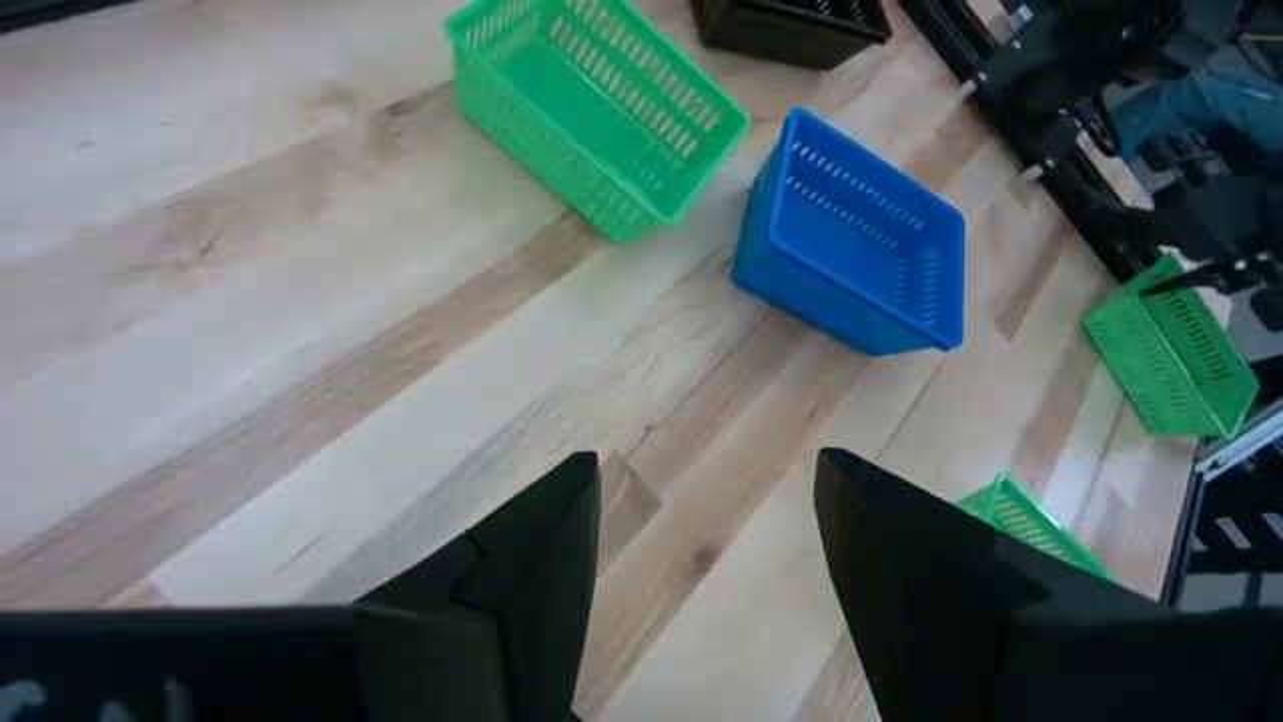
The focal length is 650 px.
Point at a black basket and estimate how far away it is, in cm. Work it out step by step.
Pixel: (808, 33)
Opposite edges: (700, 35), (889, 35)
Size in pixels = 889 − 700 = 189 px
Actual size ≈ 15.0 cm
Distance from the camera = focal length × actual size ÷ size in pixels = 650 × 15.0 ÷ 189 = 51.6 cm
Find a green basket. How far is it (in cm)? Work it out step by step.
Pixel: (1187, 380)
Opposite edges: (1123, 287), (1225, 436)
Size in pixels = √((1225 − 1123)² + (436 − 287)²) = 181 px
Actual size ≈ 15.9 cm
Distance from the camera = focal length × actual size ÷ size in pixels = 650 × 15.9 ÷ 181 = 57.1 cm
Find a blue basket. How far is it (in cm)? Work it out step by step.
Pixel: (852, 239)
Opposite edges: (821, 330), (903, 173)
Size in pixels = √((903 − 821)² + (330 − 173)²) = 177 px
Actual size ≈ 12.2 cm
Distance from the camera = focal length × actual size ÷ size in pixels = 650 × 12.2 ÷ 177 = 44.8 cm
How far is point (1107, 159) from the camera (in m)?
0.741
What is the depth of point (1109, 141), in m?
0.720
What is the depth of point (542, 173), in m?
0.376
